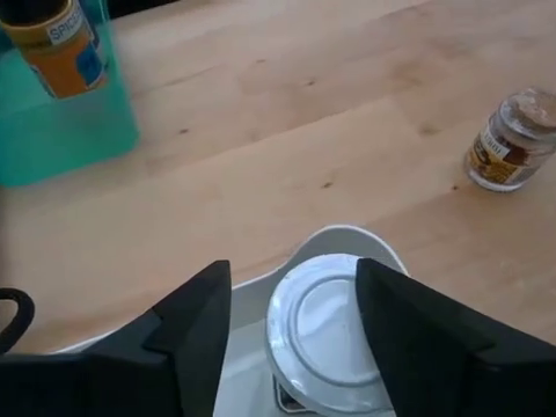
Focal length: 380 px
Q1. What is the depth value of the white-lidded jar? Measure in centimetres.
A1. 10.8 cm

Q2. Is the spot at [505, 304] nearer to the camera than the spot at [226, 161], or the other way round?
A2. the spot at [505, 304]

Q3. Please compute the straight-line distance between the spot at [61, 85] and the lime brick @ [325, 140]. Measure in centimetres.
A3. I can't tell, because I don't see any lime brick.

